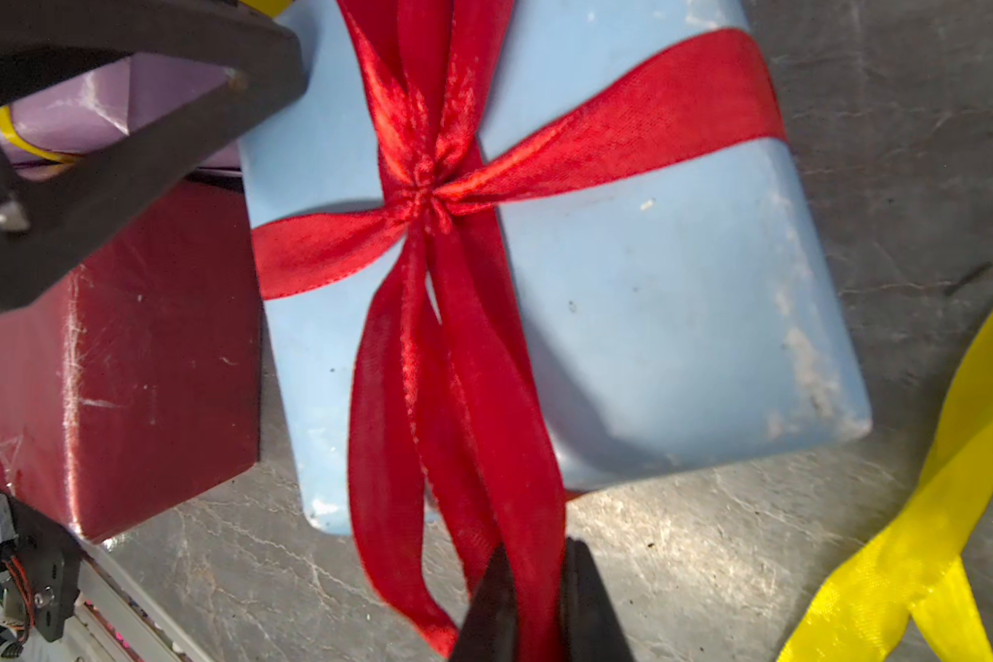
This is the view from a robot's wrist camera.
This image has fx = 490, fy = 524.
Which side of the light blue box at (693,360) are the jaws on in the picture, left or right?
left

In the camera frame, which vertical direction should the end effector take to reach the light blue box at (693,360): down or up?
up

